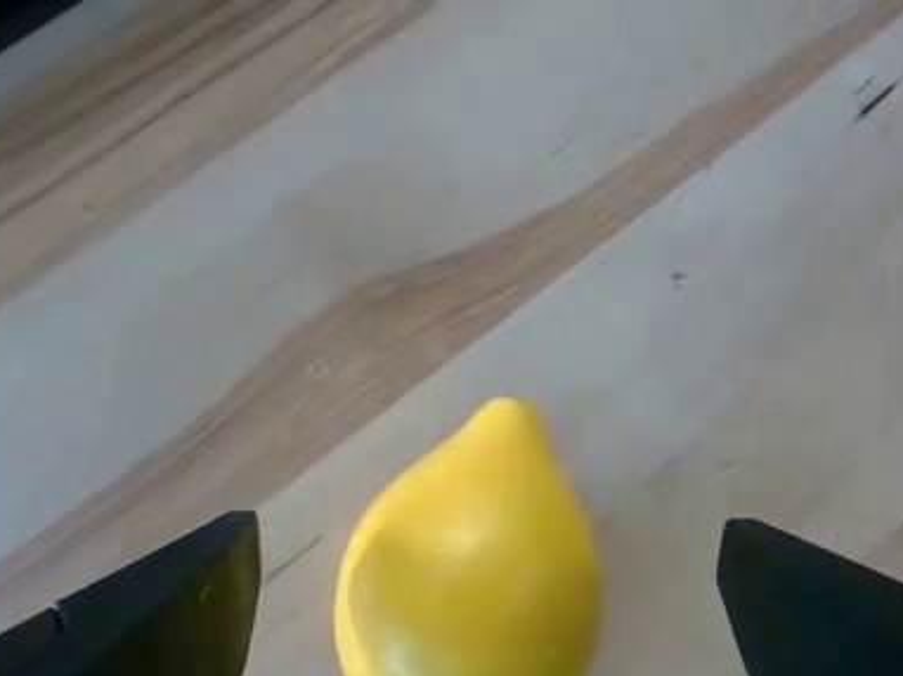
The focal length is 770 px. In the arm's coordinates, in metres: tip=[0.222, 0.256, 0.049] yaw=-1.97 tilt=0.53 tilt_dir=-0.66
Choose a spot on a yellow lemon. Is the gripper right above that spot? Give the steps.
Yellow lemon: at (466, 589)
Where the gripper would land: (489, 565)
Error right in the image ≈ -0.003 m
Error up in the image ≈ -0.003 m
Image right, in the arm's axes = (cos(yaw), sin(yaw)) = (cos(-1.97), sin(-1.97)) = (-0.389, -0.921)
Image up, in the arm's axes = (-sin(yaw), cos(yaw)) = (0.921, -0.389)
Move = error right * image right + error up * image up = -0.003 * (-0.389, -0.921) + (-0.003) * (0.921, -0.389) = (-0.002, 0.004) m
Target = tip + move = (0.222, 0.256) + (-0.002, 0.004) = (0.220, 0.260) m
Distance to move = sqrt((-0.002)^2 + 0.004^2) = 0.004 m
Lined up (within 0.02 m)? 0.004 < 0.02, so yes
